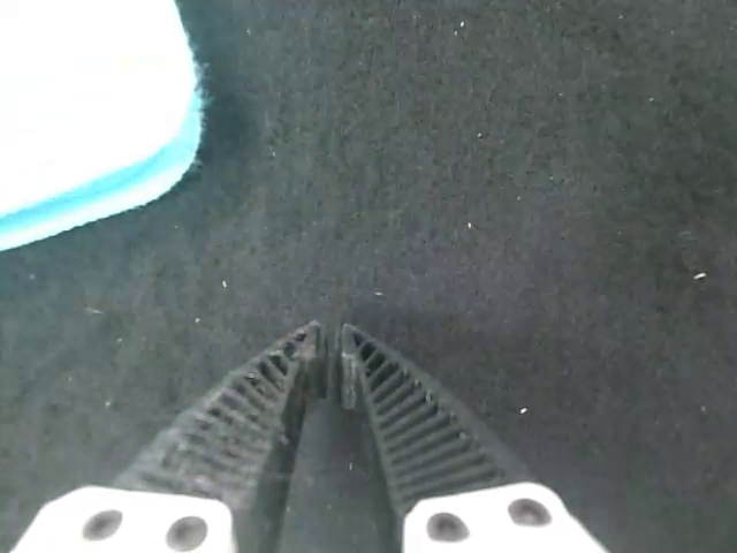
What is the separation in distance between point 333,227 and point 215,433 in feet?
0.232

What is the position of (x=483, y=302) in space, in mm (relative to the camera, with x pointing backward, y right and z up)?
(-147, 34, -9)

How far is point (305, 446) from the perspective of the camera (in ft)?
0.438

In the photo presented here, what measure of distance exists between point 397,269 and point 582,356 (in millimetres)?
57

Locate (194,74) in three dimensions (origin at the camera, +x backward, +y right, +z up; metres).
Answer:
(-0.150, -0.048, 0.057)

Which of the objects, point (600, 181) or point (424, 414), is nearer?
point (424, 414)

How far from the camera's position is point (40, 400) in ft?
0.463

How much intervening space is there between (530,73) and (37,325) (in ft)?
0.513

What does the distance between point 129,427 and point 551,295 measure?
0.121 m

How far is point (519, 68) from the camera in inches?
6.05

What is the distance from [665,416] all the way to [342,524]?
0.304 feet

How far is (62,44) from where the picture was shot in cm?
14.9

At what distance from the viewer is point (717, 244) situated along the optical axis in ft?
0.490

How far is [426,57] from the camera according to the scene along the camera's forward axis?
0.154 meters

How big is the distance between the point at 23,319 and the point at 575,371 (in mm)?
152

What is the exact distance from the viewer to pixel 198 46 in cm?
15.2

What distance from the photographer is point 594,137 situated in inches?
5.98

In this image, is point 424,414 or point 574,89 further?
point 574,89

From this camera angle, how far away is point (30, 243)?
5.70 inches

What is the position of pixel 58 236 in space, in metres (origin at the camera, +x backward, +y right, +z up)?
(-0.145, -0.084, 0.010)

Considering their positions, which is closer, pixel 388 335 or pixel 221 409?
pixel 221 409
